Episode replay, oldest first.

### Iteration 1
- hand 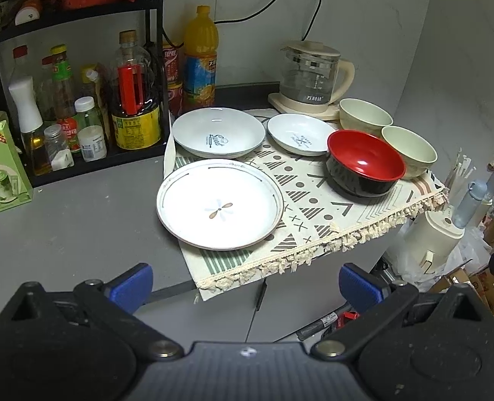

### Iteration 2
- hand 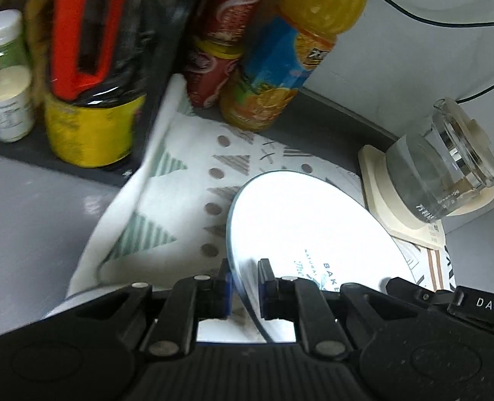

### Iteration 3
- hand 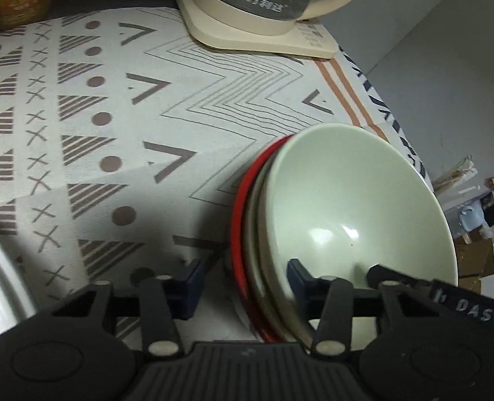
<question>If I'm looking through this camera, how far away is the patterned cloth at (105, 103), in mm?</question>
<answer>215mm</answer>
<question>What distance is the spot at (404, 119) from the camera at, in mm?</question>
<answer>860mm</answer>
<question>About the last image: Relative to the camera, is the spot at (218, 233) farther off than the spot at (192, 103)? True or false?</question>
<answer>false</answer>
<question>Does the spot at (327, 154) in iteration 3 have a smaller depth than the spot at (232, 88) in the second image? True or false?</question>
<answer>true</answer>
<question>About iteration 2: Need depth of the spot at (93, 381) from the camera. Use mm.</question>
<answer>44mm</answer>
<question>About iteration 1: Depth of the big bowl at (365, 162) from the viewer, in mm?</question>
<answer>561mm</answer>
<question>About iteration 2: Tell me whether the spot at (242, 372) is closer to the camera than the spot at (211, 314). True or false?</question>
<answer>true</answer>
